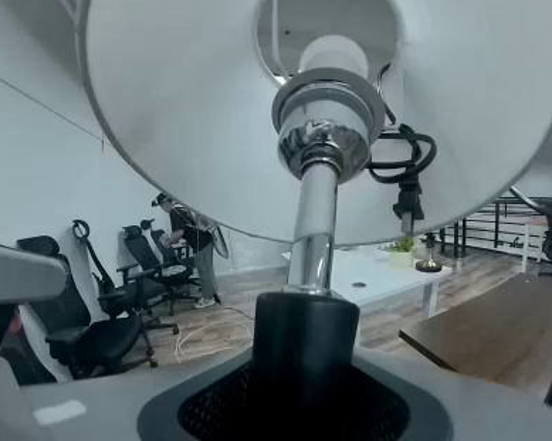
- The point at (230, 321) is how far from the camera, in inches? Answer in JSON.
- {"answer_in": 80.0}
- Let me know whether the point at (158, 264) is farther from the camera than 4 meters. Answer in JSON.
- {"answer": false}
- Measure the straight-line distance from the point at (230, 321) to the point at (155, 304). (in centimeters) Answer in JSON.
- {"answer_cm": 121.5}
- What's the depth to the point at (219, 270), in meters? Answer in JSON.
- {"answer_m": 3.642}
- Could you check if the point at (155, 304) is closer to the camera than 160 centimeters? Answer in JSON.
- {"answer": false}
